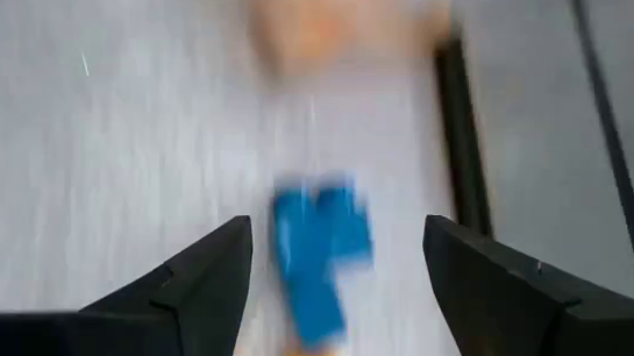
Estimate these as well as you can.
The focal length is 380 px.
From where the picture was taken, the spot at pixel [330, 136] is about 29.8 cm away.
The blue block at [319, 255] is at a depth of 24.5 cm.
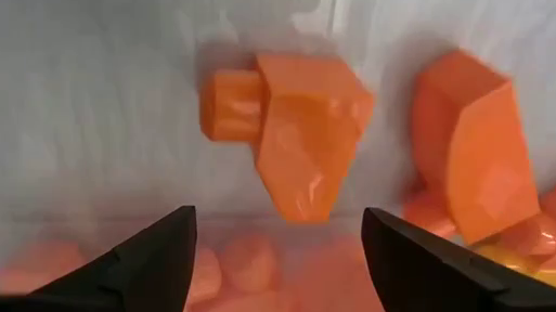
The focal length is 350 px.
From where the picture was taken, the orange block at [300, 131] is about 12.9 cm away.
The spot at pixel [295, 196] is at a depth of 14.3 cm.
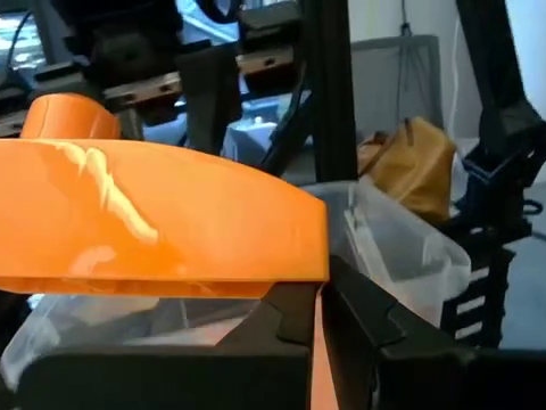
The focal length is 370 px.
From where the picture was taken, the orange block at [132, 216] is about 9.0 cm away.
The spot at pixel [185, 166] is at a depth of 9.4 cm.
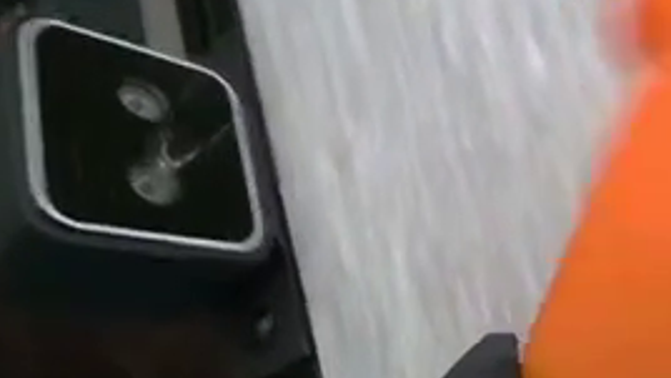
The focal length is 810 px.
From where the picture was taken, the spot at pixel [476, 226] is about 14.1 cm away.
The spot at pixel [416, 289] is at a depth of 14.7 cm.
